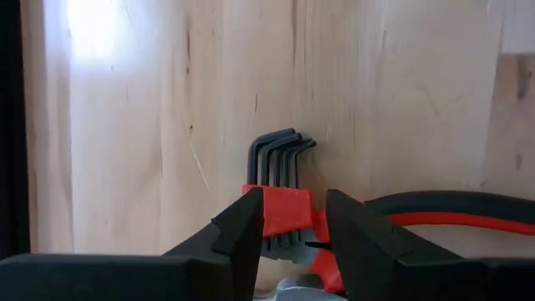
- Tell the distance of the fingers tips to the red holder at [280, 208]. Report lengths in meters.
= 0.021
